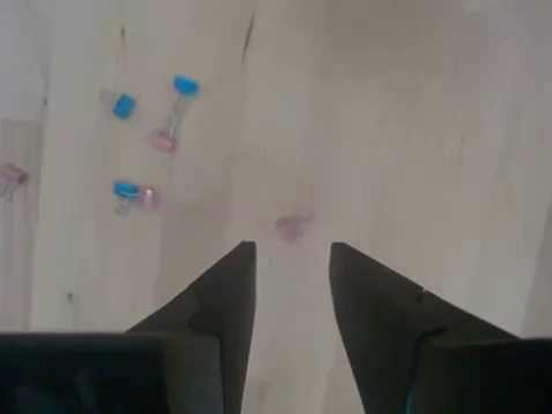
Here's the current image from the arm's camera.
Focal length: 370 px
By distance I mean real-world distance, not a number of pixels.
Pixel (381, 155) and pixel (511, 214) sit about 11 centimeters from each other.
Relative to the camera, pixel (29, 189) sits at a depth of 26 centimeters.
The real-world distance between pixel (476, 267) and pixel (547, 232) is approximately 6 centimeters.
